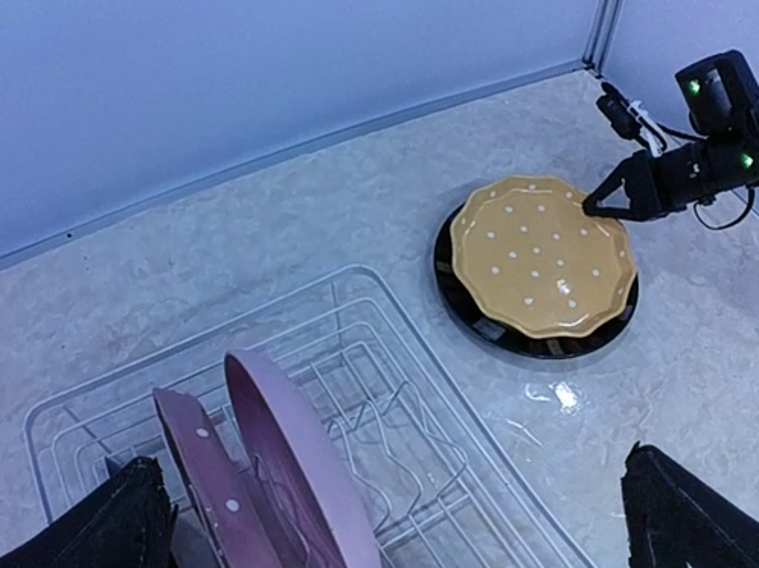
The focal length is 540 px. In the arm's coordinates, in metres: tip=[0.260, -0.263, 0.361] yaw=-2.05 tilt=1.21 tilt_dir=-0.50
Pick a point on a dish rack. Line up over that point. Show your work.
Dish rack: at (454, 513)
Going straight down, the gripper lands: below the image
Gap right in the image ≈ 0.070 m
Gap up in the image ≈ 0.069 m
Image right, in the arm's axes = (cos(yaw), sin(yaw)) = (cos(-2.05), sin(-2.05)) = (-0.461, -0.887)
Image up, in the arm's axes = (-sin(yaw), cos(yaw)) = (0.887, -0.461)
Move = gap right × image right + gap up × image up = 0.070 × (-0.461, -0.887) + 0.069 × (0.887, -0.461) = (0.029, -0.094) m
New position = tip + move = (0.260, -0.263) + (0.029, -0.094) = (0.289, -0.357) m
Length of the move = √(0.029² + (-0.094)²) = 0.098 m
Already lined up (within 0.02 m)? 0.098 ≥ 0.02, so no
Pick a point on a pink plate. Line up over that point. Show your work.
Pink plate: at (310, 486)
Going straight down, the gripper lands: below the image
Gap right in the image ≈ -0.032 m
Gap up in the image ≈ 0.042 m
Image right, in the arm's axes = (cos(yaw), sin(yaw)) = (cos(-2.05), sin(-2.05)) = (-0.461, -0.887)
Image up, in the arm's axes = (-sin(yaw), cos(yaw)) = (0.887, -0.461)
Move = gap right × image right + gap up × image up = -0.032 × (-0.461, -0.887) + 0.042 × (0.887, -0.461) = (0.052, 0.009) m
New position = tip + move = (0.260, -0.263) + (0.052, 0.009) = (0.312, -0.254) m
Length of the move = √(0.052² + 0.009²) = 0.053 m
Already lined up (within 0.02 m)? 0.053 ≥ 0.02, so no
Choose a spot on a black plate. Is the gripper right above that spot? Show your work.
Black plate: at (462, 305)
Going straight down, the gripper lands: below the image
Gap right in the image ≈ 0.087 m
Gap up in the image ≈ 0.264 m
Image right, in the arm's axes = (cos(yaw), sin(yaw)) = (cos(-2.05), sin(-2.05)) = (-0.461, -0.887)
Image up, in the arm's axes = (-sin(yaw), cos(yaw)) = (0.887, -0.461)
Move = gap right × image right + gap up × image up = 0.087 × (-0.461, -0.887) + 0.264 × (0.887, -0.461) = (0.194, -0.199) m
New position = tip + move = (0.260, -0.263) + (0.194, -0.199) = (0.454, -0.462) m
Length of the move = √(0.194² + (-0.199)²) = 0.278 m
Lined up (within 0.02 m)? 0.278 ≥ 0.02, so no
